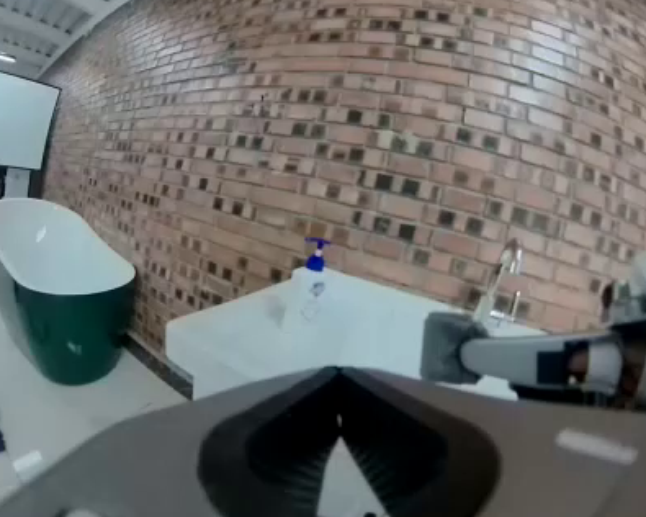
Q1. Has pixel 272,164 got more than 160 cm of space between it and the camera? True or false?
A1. false

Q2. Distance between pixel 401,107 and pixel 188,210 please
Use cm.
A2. 84.2 cm

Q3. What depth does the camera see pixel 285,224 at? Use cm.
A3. 76.8 cm

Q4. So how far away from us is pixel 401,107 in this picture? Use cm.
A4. 62.1 cm

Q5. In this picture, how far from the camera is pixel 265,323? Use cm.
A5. 40.9 cm

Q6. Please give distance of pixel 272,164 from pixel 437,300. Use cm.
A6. 65.4 cm

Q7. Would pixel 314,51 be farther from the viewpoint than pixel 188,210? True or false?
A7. false

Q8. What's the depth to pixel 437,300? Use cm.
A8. 64.7 cm

